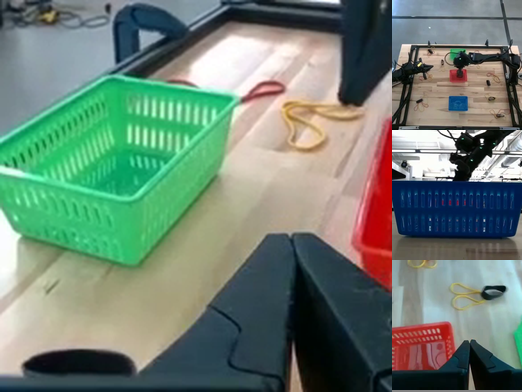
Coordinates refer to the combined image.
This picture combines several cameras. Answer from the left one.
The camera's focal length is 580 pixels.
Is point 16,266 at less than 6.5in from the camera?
no
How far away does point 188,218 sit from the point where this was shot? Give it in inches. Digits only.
15.0
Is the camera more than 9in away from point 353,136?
yes
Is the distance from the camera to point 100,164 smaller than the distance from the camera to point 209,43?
yes
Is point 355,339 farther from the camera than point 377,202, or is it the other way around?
point 377,202
